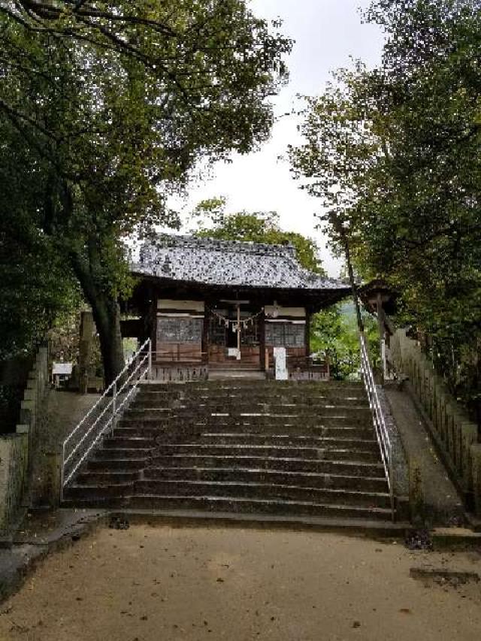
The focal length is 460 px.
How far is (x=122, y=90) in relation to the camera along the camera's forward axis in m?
8.15

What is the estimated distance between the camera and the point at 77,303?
12.6m

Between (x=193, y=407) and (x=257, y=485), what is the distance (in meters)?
3.03

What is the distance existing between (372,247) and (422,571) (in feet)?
15.8

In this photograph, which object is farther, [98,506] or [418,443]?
[418,443]

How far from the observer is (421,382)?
33.0 ft

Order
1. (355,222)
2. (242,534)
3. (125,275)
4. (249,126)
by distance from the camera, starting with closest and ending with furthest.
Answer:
(242,534) → (249,126) → (355,222) → (125,275)

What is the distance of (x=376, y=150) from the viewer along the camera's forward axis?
16516mm

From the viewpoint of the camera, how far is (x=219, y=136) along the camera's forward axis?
8555 mm

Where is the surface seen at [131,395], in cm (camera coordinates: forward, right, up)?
(1109, -263, -182)

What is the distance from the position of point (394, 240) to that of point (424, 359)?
3556 millimetres

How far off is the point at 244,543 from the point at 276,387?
5121 mm

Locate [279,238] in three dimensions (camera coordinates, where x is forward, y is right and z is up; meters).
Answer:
(31.72, 2.73, 5.68)

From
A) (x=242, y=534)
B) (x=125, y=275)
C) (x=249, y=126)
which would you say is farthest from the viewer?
(x=125, y=275)

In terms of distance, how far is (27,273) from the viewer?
7.89 m

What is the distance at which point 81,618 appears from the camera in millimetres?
4176

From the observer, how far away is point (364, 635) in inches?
157

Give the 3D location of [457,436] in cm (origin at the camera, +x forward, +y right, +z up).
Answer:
(780, 369, -197)

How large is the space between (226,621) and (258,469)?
401 cm

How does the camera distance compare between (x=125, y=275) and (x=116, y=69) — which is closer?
(x=116, y=69)

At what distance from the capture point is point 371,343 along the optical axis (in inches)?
921

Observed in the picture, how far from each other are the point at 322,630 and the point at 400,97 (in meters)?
10.4

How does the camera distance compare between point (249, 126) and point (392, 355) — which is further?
point (392, 355)
